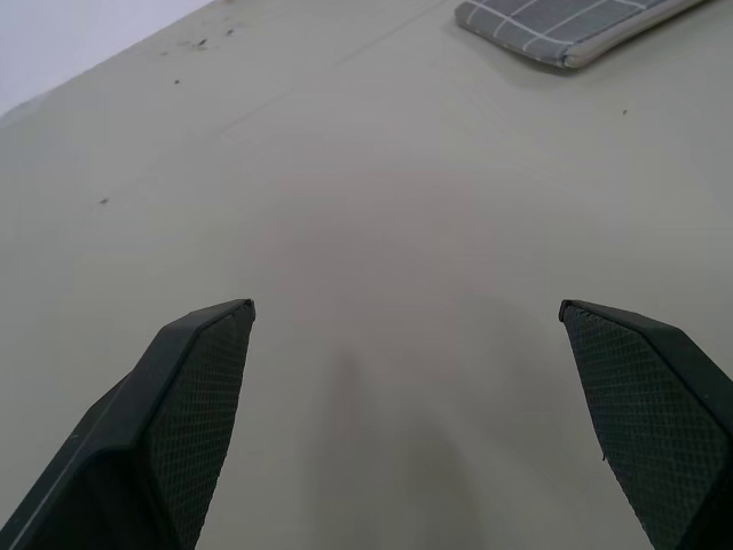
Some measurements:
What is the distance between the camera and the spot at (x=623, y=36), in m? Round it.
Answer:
around 0.21 m
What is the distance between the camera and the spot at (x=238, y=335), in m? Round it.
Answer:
around 0.09 m
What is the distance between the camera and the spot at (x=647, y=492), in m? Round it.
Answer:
around 0.07 m
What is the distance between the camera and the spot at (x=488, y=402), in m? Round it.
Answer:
around 0.11 m
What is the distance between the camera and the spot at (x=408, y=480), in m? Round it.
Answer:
around 0.11 m
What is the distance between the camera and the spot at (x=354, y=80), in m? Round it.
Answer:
around 0.29 m
